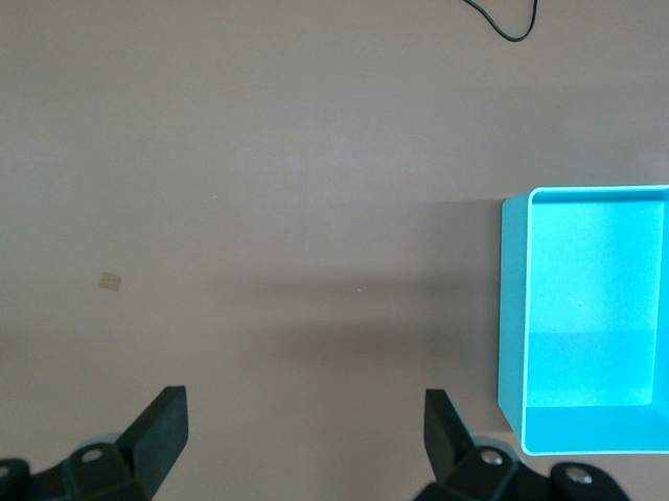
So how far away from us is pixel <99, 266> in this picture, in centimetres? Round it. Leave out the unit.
57
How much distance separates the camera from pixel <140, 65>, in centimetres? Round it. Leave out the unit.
54
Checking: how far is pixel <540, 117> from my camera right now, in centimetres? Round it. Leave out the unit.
54
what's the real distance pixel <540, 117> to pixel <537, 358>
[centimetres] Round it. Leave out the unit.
33
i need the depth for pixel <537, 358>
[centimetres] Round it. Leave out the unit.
57
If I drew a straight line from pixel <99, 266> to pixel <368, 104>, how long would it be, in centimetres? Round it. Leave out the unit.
44
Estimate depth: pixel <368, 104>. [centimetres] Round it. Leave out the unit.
54
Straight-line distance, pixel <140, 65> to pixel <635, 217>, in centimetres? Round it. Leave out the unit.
70
